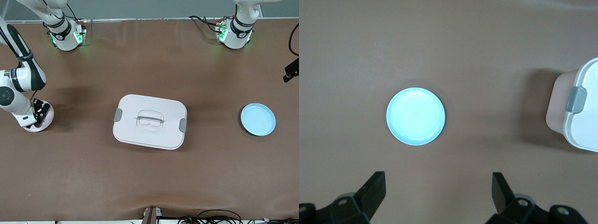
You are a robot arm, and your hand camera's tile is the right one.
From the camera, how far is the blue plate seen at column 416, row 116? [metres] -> 0.589 m
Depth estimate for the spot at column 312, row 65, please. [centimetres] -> 56.2 cm
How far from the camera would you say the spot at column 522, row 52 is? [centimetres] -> 58.1 cm
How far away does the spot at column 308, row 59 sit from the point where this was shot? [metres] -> 0.560 m
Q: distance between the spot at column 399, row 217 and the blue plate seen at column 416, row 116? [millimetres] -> 366 mm
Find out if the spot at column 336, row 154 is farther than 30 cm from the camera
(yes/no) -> yes
